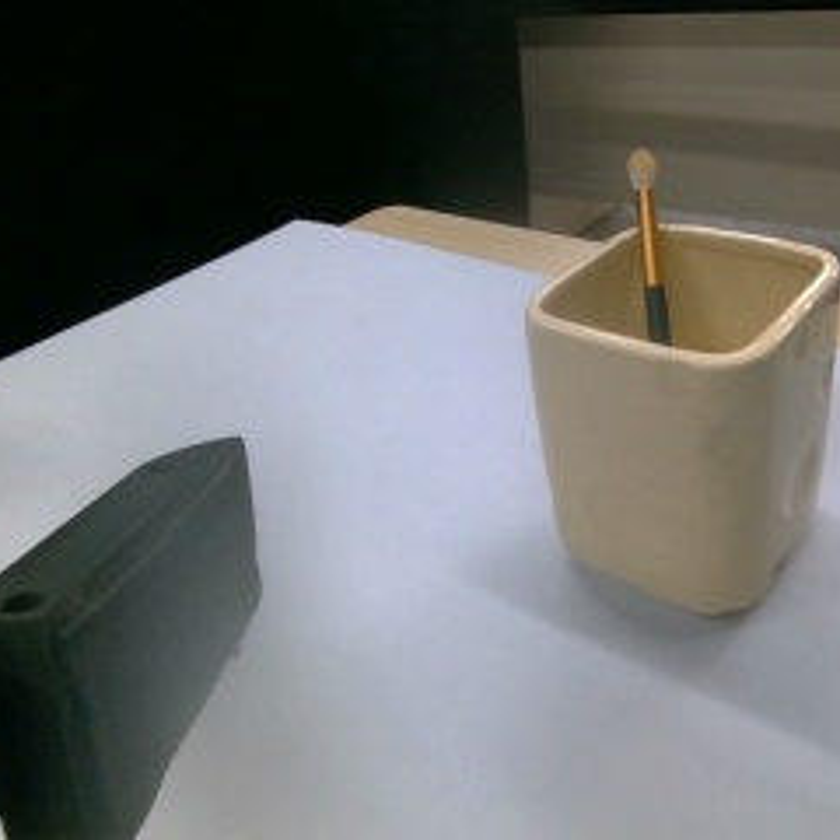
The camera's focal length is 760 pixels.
**Does the cup measure wider than 240 mm across? Return a boolean.**
False

**From where this photo was taken, how far away is the cup in millimeters?**
221

